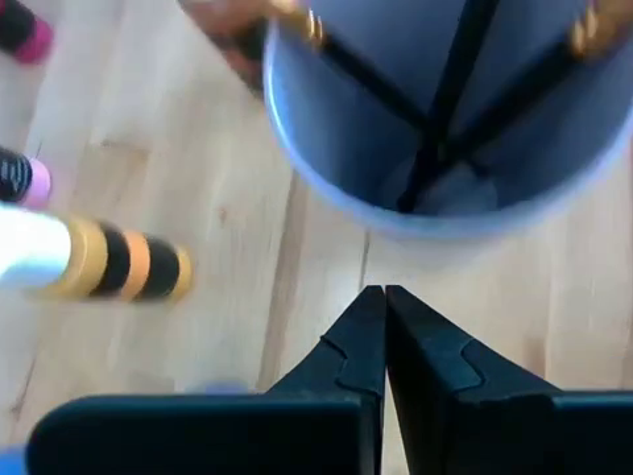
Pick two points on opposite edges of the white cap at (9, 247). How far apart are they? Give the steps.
True size ≈ 2.7 cm
Edge pixels: (9, 206), (9, 286)
Apparent size = 286 − 206 = 80 px
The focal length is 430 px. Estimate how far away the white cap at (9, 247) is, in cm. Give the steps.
Depth = focal length × true size / apparent size = 430 × 2.7 / 80 = 14.5 cm
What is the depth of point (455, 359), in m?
0.068
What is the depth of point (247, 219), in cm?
23.0
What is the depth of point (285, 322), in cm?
21.6
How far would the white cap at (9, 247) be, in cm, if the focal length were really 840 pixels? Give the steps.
Depth = focal length × true size / apparent size = 840 × 2.7 / 80 = 28.4 cm
